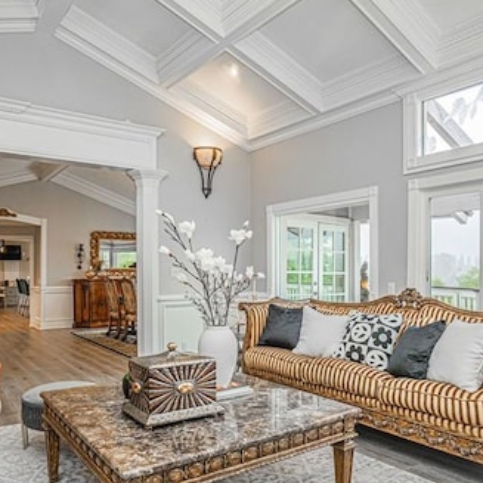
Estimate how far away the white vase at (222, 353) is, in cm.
247.1
